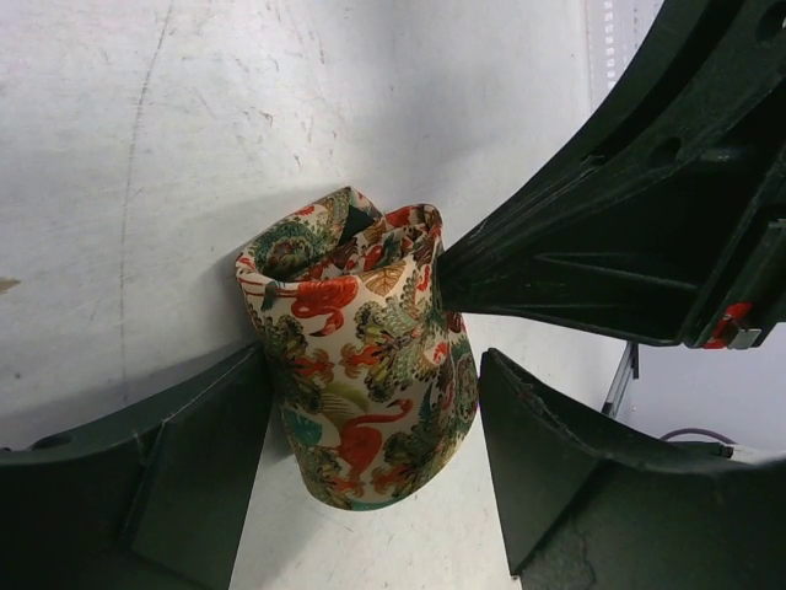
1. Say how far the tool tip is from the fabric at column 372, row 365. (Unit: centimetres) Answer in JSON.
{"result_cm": 2.4}
